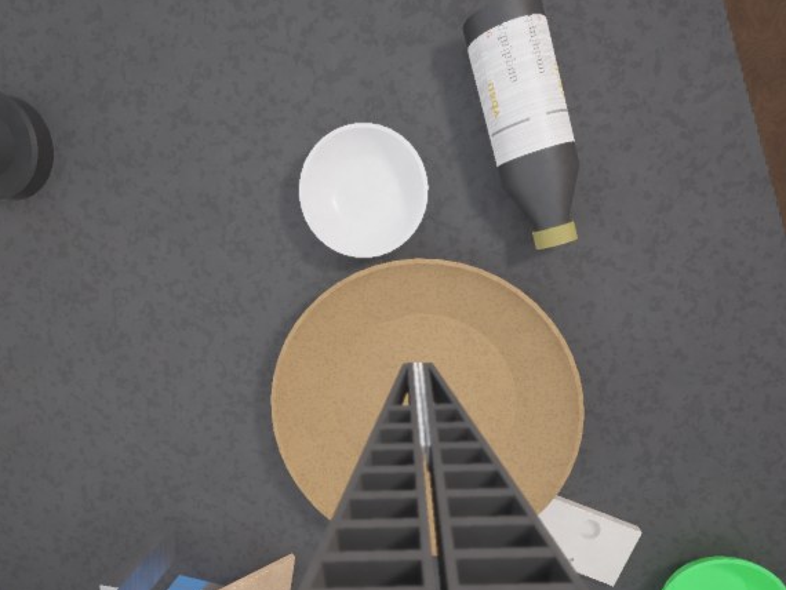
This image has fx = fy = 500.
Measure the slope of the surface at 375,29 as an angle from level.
Roughly 0 degrees.

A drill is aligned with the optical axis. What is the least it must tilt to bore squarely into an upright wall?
Roughly 80 degrees.

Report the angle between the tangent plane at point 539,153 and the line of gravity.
Roughly 86 degrees.

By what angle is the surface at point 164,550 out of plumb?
Roughly 0 degrees.

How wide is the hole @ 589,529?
Roughly 19mm.

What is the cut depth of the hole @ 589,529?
Roughly 8mm.

